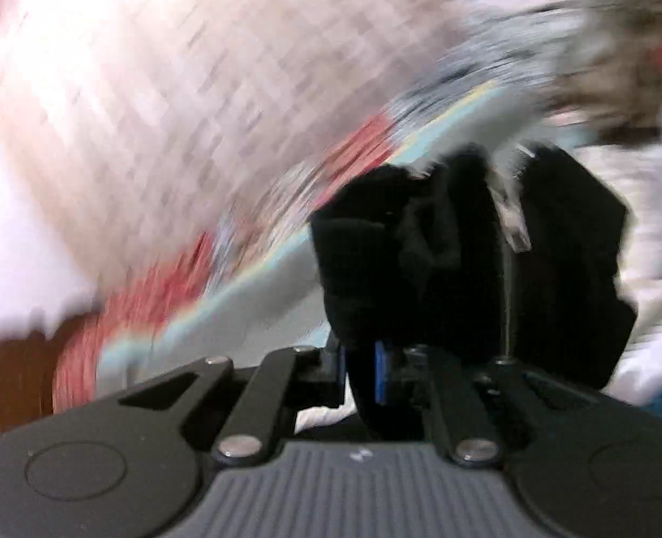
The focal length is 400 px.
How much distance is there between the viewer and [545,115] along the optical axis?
23.25 inches

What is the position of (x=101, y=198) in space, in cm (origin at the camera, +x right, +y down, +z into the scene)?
(-101.4, -28.8, 153.7)

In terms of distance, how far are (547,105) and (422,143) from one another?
0.258 meters

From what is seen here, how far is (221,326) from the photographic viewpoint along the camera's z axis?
2.935 ft

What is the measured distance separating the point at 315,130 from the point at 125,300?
958 mm

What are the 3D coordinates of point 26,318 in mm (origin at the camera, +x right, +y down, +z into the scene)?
(-1216, 227, 1245)

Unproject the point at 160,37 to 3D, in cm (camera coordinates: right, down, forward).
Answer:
(-67.9, -87.0, 126.1)

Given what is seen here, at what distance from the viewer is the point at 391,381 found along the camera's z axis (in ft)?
0.302

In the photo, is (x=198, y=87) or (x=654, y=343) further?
(x=198, y=87)

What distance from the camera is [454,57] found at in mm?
1039

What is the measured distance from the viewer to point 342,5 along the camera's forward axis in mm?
1202

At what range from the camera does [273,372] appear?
0.087 meters

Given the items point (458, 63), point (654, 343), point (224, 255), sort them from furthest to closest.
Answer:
point (224, 255)
point (458, 63)
point (654, 343)

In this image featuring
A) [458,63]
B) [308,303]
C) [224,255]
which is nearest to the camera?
[308,303]

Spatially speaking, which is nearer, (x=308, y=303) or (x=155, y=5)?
(x=308, y=303)

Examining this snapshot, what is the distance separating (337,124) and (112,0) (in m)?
1.101

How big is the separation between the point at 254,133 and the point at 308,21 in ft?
1.510

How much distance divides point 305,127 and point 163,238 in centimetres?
75.8

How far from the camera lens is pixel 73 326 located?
1401 mm

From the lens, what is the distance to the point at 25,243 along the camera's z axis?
1.415m

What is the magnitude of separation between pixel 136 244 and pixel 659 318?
5.841ft

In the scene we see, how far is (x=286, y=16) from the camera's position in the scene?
4.014ft
